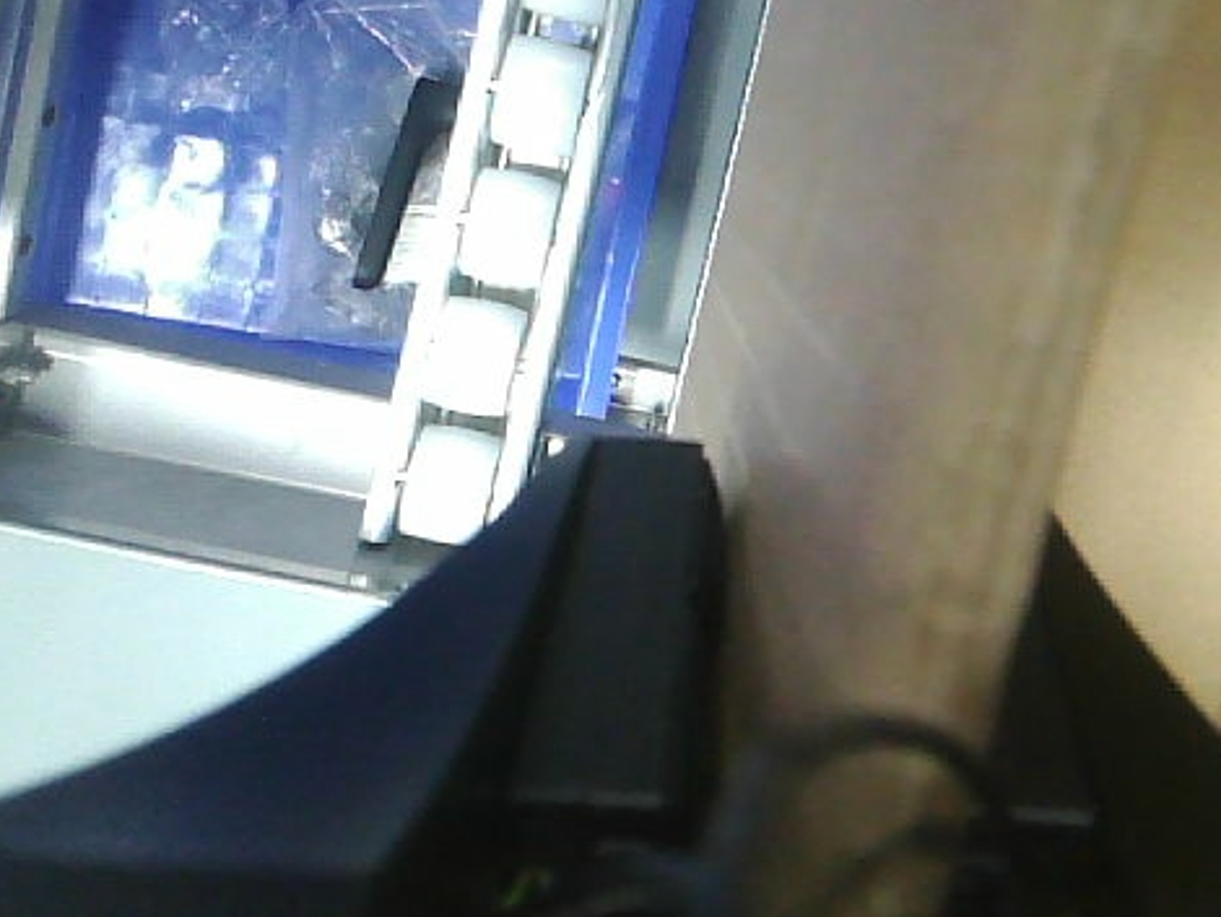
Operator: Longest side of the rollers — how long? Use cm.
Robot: 3.3 cm
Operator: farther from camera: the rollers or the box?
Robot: the rollers
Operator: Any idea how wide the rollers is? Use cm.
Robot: 2.3 cm
